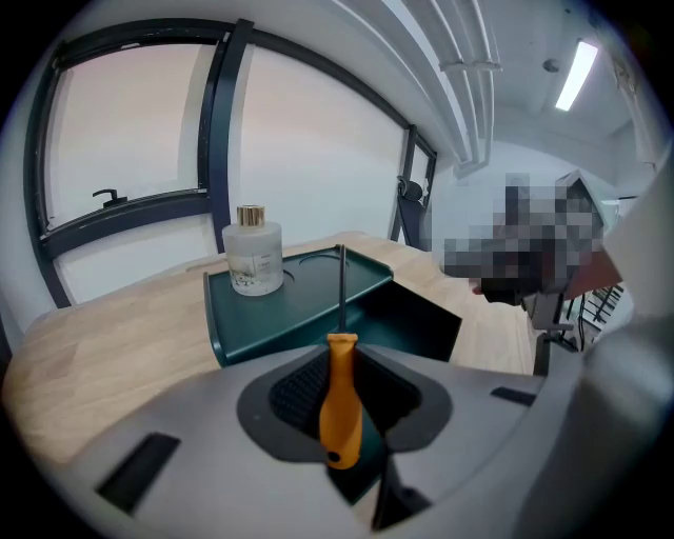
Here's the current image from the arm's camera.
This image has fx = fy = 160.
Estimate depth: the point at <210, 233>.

around 58.0 cm

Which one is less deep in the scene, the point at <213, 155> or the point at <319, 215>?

the point at <213, 155>

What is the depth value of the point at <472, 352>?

around 18.0 cm

